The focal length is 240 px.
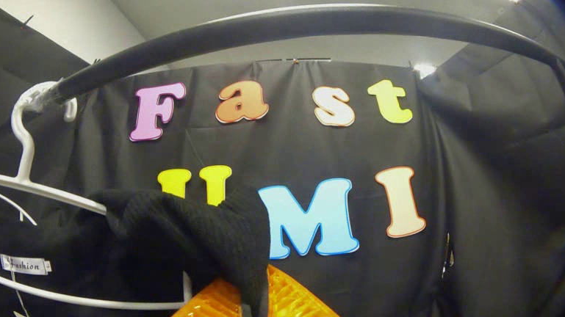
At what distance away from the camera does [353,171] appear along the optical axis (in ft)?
2.75

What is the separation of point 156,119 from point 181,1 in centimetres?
176.0

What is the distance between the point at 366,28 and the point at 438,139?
99.8cm

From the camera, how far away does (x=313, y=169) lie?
33.40 inches

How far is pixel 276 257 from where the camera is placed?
0.69 metres

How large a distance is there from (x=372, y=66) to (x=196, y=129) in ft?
3.18

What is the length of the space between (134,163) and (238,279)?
3.241 feet

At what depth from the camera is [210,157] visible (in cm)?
88.9

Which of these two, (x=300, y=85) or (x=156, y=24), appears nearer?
(x=300, y=85)

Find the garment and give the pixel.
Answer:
(204, 239)

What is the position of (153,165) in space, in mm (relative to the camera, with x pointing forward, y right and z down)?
(870, -530, 31)

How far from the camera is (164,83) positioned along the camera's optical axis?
3.506 ft

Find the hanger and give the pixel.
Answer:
(23, 185)

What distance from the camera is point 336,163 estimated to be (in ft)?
2.81

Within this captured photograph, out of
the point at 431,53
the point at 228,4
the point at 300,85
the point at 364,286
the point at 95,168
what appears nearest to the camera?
the point at 364,286

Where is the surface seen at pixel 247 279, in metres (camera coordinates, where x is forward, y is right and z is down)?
(0.101, -0.016, 0.068)

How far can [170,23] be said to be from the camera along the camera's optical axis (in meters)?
1.94

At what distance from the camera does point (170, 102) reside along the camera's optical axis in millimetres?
1009

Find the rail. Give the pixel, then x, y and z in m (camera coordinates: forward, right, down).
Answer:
(314, 26), at (0.085, 0.015, -0.064)
